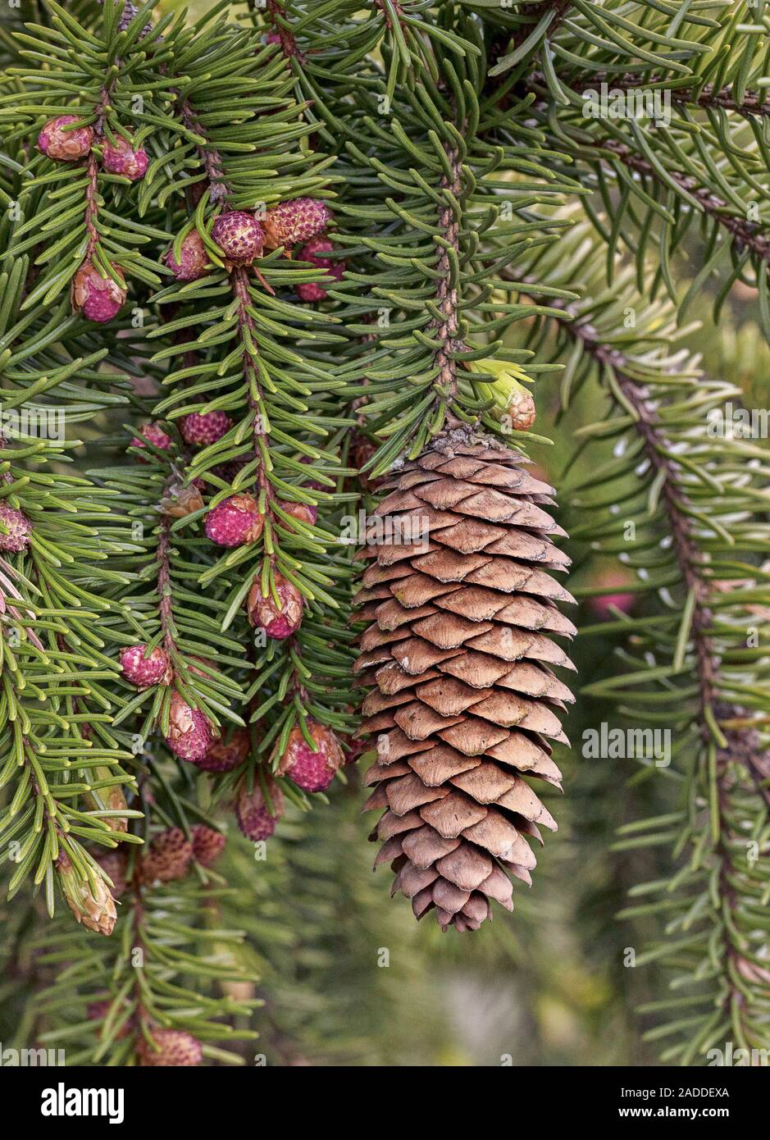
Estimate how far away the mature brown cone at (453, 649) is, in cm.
83.7
